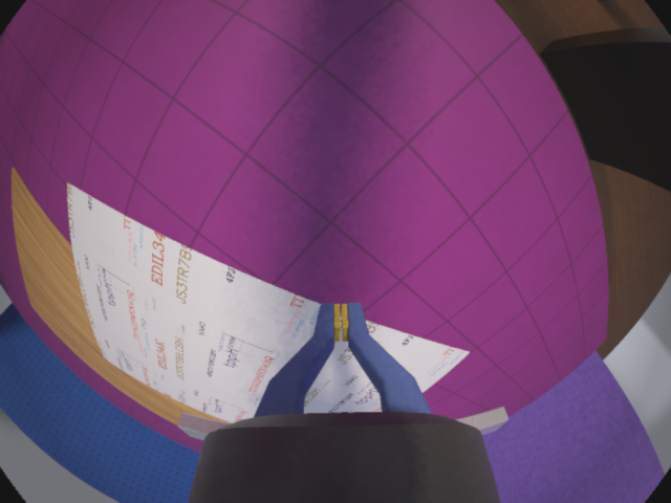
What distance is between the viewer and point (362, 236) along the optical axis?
107 mm

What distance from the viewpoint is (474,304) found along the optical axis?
0.13 metres

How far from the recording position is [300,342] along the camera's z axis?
138 millimetres

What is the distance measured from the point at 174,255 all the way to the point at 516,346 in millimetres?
241

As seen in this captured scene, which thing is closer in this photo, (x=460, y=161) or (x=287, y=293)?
(x=460, y=161)

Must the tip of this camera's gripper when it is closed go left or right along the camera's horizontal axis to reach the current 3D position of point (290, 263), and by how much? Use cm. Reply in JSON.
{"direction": "left", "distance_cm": 2.3}

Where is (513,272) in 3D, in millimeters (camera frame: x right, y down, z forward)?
(102, 12, 116)

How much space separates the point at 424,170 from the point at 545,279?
0.378ft

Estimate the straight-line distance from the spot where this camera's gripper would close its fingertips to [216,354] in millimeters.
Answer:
101

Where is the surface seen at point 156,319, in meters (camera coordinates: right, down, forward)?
(-0.122, 0.046, 0.135)

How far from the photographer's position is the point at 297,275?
11.6cm

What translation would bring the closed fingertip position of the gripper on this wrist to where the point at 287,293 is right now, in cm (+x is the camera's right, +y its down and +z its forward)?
(-2.6, -0.7, 0.7)

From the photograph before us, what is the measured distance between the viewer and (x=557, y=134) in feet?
0.26

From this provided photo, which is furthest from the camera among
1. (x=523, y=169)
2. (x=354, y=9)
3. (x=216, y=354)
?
(x=216, y=354)

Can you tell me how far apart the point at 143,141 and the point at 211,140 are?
1.56 inches

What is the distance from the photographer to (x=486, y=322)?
13.4cm

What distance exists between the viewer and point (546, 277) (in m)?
0.12

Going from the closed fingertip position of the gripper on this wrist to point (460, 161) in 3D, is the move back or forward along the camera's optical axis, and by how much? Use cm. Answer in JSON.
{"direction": "back", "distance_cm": 2.4}

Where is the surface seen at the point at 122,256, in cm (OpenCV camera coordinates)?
(-13.0, 0.3, 11.2)

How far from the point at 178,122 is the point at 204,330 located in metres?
0.12

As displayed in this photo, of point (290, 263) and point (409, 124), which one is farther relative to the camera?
point (290, 263)

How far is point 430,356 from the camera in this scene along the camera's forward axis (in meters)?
0.15

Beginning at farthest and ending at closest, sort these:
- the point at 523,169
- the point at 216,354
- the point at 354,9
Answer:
the point at 216,354 → the point at 523,169 → the point at 354,9

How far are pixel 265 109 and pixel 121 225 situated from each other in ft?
0.34

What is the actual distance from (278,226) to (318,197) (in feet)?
0.07

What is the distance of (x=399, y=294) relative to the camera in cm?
12.2
